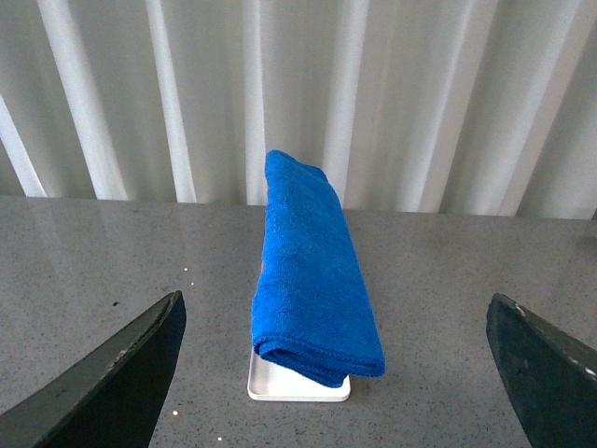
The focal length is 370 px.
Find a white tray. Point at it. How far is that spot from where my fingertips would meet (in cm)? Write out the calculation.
Where the fingertips would meet: at (330, 307), depth ~ 10.2 cm
White tray: at (272, 382), depth ~ 38.8 cm
Forward = object depth - fingertip depth = 38.8 - 10.2 = 28.6 cm
Right of the fingertips ~ -3.5 cm
Down from the fingertips ~ 13.8 cm
Total distance = sqrt(forward**2 + right**2 + down**2) = sqrt(28.6**2 + (-3.5)**2 + 13.8**2) = 31.9 cm
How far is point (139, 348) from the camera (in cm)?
7.5
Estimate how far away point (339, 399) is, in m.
0.373
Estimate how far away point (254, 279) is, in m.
0.535
